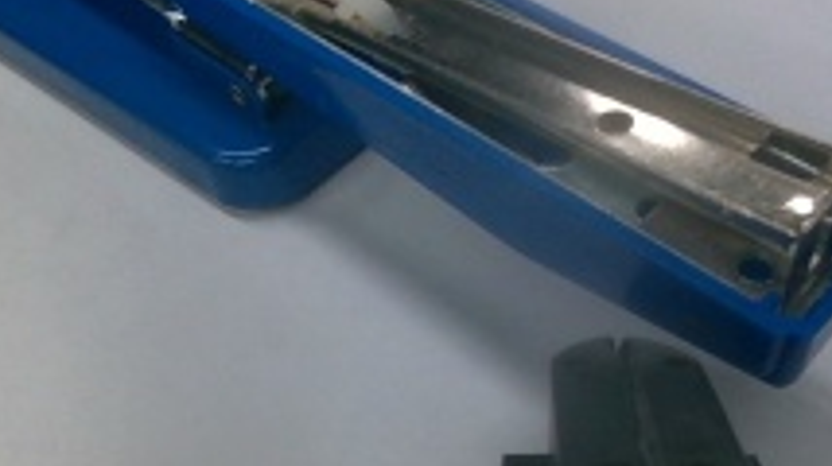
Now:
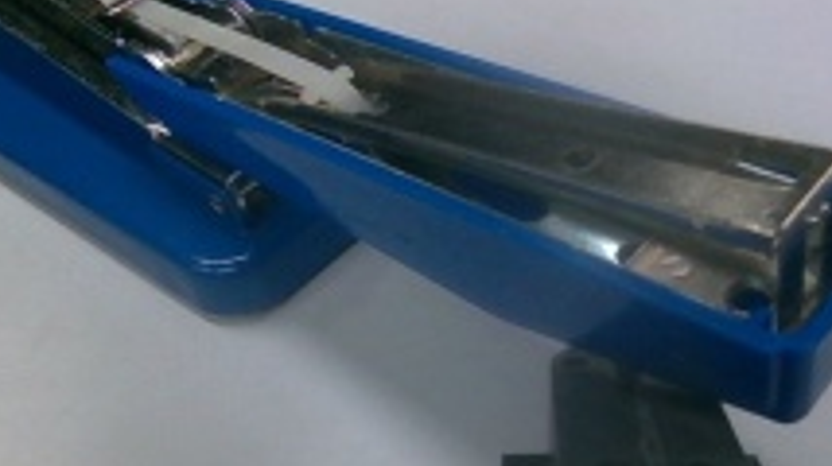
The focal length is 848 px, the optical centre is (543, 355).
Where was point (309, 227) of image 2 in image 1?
[325, 124]
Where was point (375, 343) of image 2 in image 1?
[394, 240]
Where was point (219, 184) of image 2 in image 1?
[239, 74]
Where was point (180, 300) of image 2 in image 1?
[200, 193]
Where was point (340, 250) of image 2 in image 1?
[357, 150]
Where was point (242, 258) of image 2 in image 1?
[264, 150]
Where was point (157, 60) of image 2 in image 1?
out of view
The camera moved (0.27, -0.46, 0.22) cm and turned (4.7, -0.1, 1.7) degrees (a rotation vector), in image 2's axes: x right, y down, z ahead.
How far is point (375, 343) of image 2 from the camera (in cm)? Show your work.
Match in image 1: (394, 240)
Lens distortion: small
Without the rotation = (394, 240) rotated by (-4.7, 0.1, -1.7) degrees = (394, 315)
Disparity in y = 315 - 343 = -28 px
Pixels from centre = 315 - 355 = -40 px
Depth = (focal length · move down - pixels from centre · move ahead) / disparity = (848 · (-0.46) - (-40) · 0.22) / (-28) = (-390.08 - (-8.8)) / (-28) = -381.28 / (-28) = 13.6 cm
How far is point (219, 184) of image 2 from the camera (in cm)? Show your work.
Match in image 1: (239, 74)
Lens distortion: small
Without the rotation = (239, 74) rotated by (-4.7, 0.1, -1.7) degrees = (241, 158)
Disparity in y = 158 - 184 = -26 px
Pixels from centre = 158 - 355 = -197 px
Depth = (focal length · move down - pixels from centre · move ahead) / disparity = (848 · (-0.46) - (-197) · 0.22) / (-26) = (-390.08 - (-43.34)) / (-26) = -346.74 / (-26) = 13.3 cm
